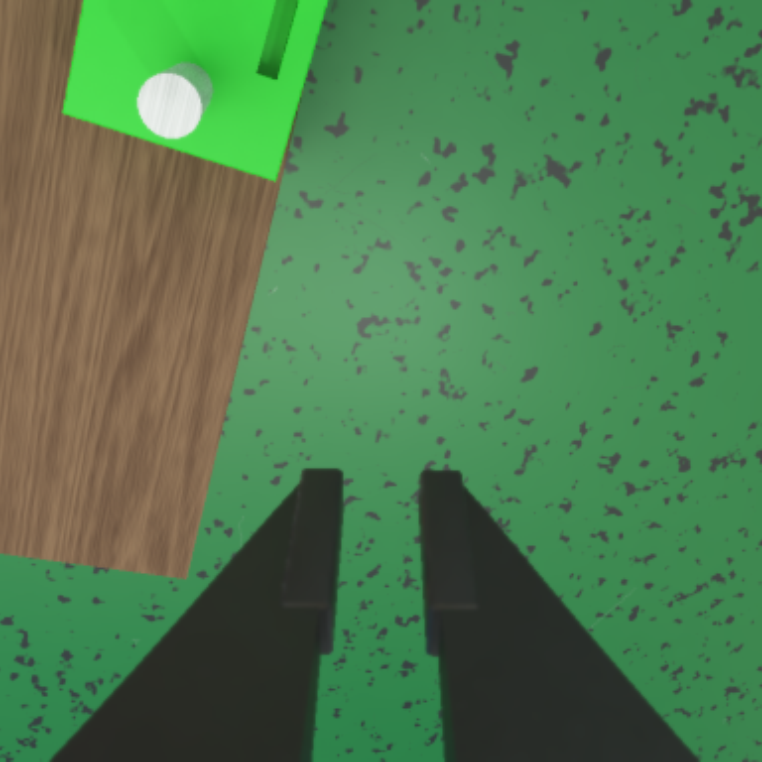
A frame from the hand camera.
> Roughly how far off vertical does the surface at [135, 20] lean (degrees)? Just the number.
90
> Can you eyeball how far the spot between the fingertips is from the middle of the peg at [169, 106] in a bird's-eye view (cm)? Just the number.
5.6
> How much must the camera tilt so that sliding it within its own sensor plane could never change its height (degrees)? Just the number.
26
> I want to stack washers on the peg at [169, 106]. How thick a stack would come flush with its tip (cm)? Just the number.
6.0
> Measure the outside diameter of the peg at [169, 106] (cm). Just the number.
1.6
